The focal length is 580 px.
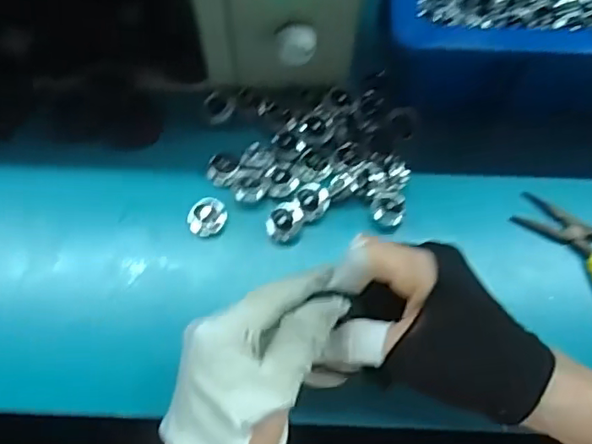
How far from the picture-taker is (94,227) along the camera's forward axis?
0.42 meters

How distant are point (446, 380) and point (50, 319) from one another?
0.880 ft

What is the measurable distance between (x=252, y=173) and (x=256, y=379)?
170 mm

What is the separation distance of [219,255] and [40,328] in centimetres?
13.5

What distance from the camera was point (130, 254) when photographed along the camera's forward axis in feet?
1.34

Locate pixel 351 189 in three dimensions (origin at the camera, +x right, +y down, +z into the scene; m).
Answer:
(0.040, -0.023, 0.411)

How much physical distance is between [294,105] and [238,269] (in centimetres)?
13.4

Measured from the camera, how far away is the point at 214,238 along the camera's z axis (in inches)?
16.20

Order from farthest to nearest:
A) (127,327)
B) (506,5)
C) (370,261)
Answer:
(506,5)
(127,327)
(370,261)

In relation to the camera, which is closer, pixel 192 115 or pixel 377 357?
pixel 377 357

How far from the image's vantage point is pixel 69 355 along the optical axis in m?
0.39

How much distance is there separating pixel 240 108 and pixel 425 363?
0.23 meters

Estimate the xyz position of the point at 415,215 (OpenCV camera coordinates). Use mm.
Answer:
(88, -5, 426)

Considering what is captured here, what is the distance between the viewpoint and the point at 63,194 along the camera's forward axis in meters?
0.43

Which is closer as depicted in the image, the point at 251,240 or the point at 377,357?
the point at 377,357

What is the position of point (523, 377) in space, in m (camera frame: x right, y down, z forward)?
(0.116, 0.079, 0.296)

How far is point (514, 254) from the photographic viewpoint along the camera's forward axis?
0.42 metres

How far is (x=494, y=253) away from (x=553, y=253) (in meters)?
0.04

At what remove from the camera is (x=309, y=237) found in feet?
1.37

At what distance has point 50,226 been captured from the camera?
0.42m

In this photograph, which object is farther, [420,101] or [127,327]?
[420,101]

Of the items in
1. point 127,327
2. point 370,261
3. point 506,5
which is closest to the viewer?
point 370,261

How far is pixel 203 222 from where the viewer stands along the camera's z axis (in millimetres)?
404
